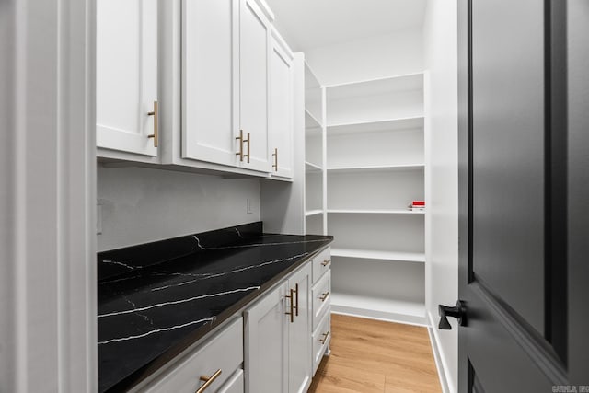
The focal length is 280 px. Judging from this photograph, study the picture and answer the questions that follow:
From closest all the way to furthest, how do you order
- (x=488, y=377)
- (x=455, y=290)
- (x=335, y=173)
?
(x=488, y=377)
(x=455, y=290)
(x=335, y=173)

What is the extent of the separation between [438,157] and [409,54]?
4.63 ft

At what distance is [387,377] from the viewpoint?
185cm

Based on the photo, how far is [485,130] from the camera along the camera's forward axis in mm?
604

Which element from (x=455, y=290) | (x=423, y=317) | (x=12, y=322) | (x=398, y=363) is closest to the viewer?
(x=12, y=322)

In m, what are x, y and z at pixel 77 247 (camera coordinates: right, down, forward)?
(-0.26, 0.06, 0.34)

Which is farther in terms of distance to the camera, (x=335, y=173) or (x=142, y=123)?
(x=335, y=173)

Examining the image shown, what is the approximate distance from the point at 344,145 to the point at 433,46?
123cm

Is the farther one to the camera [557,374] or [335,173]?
[335,173]

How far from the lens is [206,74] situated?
3.99 feet

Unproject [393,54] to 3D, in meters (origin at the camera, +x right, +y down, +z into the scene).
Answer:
(1.04, -1.49, 2.91)

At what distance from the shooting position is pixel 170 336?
64cm

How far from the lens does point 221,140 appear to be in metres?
1.33

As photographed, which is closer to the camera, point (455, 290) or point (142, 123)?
point (142, 123)

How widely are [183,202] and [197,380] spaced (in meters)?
1.02

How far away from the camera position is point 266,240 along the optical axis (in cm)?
203

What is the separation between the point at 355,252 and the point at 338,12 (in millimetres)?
2325

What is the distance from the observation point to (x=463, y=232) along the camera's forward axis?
30.0 inches

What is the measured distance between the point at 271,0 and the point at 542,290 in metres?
2.83

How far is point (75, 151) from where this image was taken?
0.33 meters

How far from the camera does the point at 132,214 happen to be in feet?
4.04

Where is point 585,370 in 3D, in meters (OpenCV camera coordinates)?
(0.34, 0.20, 0.32)

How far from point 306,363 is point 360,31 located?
3.02 meters
